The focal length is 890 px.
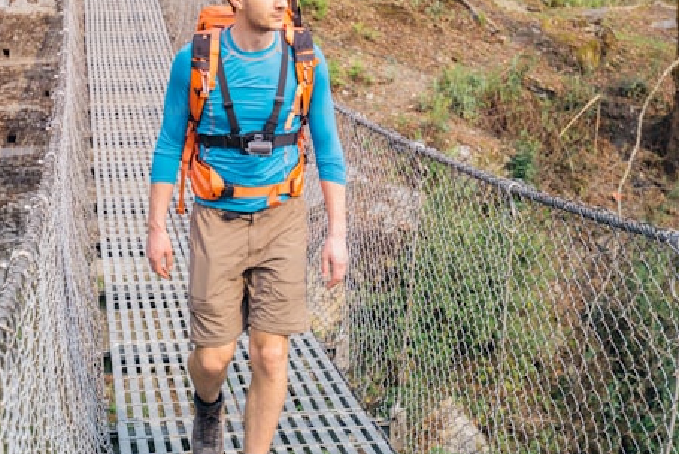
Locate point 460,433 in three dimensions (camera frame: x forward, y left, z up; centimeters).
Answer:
(350, -44, -76)

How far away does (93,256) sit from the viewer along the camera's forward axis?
4.43 meters

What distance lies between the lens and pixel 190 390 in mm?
3529

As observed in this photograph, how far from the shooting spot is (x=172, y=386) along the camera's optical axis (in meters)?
3.55

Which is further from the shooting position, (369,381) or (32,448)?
(369,381)

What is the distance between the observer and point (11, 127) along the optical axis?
7394 millimetres

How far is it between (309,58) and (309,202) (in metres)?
2.24

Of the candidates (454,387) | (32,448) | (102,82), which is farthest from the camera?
(102,82)

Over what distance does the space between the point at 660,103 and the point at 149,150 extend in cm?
569

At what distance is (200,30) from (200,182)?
1.40 ft

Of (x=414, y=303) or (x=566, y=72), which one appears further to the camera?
(x=566, y=72)

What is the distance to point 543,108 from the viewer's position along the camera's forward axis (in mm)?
8647

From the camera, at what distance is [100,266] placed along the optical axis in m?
4.37

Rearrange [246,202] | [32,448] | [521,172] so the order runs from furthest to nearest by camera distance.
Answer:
1. [521,172]
2. [246,202]
3. [32,448]

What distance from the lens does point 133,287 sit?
13.8ft

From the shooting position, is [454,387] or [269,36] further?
[454,387]

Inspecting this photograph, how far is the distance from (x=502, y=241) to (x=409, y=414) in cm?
76

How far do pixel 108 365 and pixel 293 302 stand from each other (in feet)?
4.87

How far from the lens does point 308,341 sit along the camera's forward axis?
4.08m

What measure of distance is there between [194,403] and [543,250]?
1.36 metres

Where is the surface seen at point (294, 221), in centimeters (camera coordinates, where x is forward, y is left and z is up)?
(259, 13, 2)

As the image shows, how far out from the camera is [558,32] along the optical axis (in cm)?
1021

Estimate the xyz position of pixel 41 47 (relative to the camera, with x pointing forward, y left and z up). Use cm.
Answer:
(796, 277, 166)
